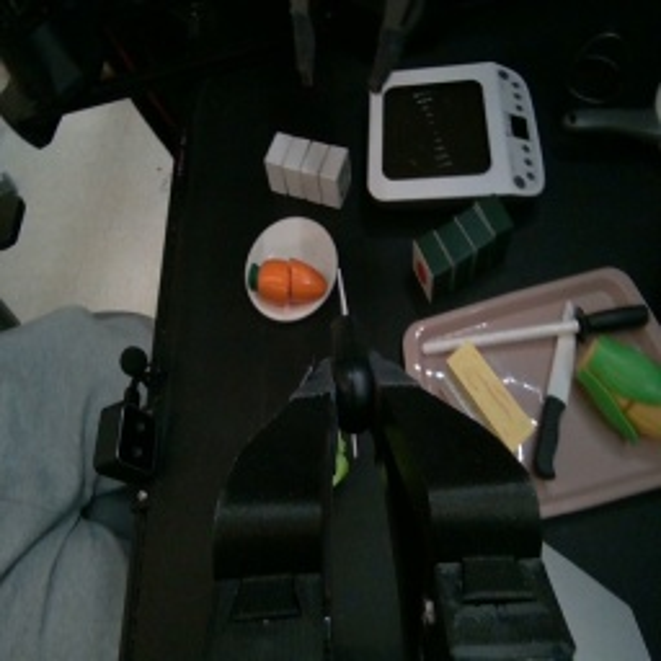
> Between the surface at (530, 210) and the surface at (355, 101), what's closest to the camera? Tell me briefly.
The surface at (530, 210).
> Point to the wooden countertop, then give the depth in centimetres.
I can't see the wooden countertop here.
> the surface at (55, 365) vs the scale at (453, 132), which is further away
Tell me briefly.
The surface at (55, 365) lies farther out.
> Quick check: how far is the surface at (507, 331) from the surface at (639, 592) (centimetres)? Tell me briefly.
roughly 16.8 cm
